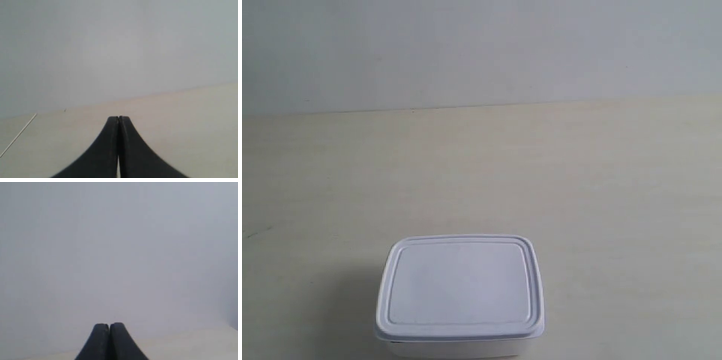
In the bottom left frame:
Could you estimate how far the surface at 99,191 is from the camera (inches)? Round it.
24 inches
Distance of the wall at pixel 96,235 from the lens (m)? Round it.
0.65 metres
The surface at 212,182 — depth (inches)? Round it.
25 inches
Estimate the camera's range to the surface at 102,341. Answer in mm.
97 millimetres
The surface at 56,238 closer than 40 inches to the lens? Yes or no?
yes
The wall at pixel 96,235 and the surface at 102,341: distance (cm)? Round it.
57 centimetres
